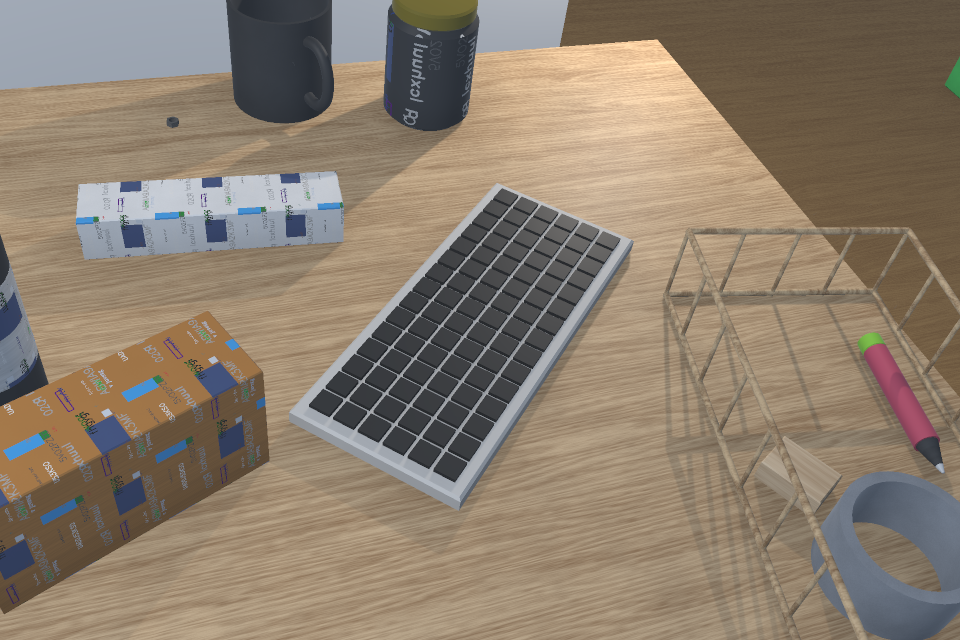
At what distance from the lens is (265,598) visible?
54.8cm

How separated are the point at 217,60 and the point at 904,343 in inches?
33.57

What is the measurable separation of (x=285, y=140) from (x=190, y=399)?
1.252ft

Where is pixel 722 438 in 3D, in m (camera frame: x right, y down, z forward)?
(0.169, 0.083, 0.663)

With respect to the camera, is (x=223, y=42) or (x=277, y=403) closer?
(x=277, y=403)

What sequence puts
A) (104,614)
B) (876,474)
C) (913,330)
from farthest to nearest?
(913,330) → (876,474) → (104,614)

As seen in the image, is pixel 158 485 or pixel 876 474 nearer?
pixel 158 485

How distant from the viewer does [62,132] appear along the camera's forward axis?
822 millimetres

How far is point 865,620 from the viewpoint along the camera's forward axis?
574 millimetres

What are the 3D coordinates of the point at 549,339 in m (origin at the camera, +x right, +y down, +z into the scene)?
(0.051, 0.014, 0.694)

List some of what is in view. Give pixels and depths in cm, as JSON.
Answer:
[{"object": "box", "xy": [208, 214], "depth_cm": 71.5}, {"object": "marker", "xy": [901, 398], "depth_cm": 69.6}]

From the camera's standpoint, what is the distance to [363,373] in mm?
652

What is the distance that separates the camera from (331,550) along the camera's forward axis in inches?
22.62

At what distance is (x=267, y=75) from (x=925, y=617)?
653mm

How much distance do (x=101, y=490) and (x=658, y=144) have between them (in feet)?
1.996

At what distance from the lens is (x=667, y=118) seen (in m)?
0.948

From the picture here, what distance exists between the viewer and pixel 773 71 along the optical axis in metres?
2.550

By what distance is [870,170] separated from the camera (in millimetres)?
2275
